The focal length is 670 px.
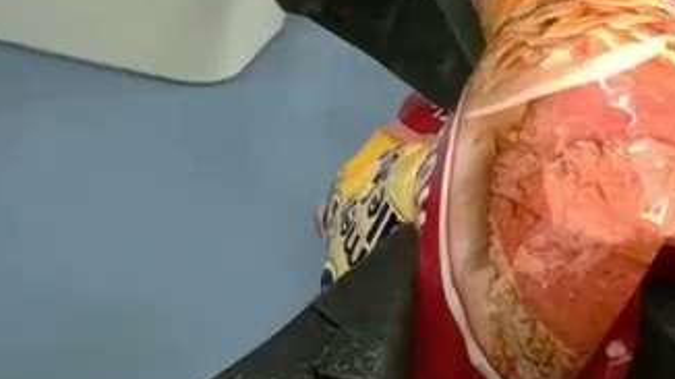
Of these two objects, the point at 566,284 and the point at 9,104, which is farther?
the point at 9,104

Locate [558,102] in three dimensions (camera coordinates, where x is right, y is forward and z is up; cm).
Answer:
(2.8, 8.2, 1.1)

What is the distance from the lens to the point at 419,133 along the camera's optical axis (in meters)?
0.152

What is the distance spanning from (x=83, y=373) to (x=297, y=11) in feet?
0.388

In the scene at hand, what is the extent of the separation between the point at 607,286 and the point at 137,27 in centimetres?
31.1

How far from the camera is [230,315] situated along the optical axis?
230 millimetres

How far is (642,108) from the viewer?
0.081 metres

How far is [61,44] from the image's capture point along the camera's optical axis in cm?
36.1

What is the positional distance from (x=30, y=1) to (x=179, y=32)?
7.4 cm

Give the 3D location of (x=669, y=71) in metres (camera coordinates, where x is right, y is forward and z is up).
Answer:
(0.045, 0.085, 0.016)

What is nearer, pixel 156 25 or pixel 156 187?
pixel 156 187

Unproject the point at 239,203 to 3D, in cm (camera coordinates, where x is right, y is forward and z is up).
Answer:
(-3.8, 27.9, -0.5)

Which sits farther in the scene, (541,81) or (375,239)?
(375,239)

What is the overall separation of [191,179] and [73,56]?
121 mm

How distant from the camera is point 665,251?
0.243 feet

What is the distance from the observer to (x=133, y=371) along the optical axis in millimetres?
209

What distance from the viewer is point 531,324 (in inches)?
3.03

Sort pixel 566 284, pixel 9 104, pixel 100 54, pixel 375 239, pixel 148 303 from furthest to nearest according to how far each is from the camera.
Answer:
1. pixel 100 54
2. pixel 9 104
3. pixel 148 303
4. pixel 375 239
5. pixel 566 284

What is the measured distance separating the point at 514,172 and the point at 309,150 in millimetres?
242

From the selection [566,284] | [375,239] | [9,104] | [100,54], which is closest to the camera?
[566,284]

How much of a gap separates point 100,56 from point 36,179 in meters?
0.101

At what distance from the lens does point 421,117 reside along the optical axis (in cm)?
15.6

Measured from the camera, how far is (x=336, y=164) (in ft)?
1.025
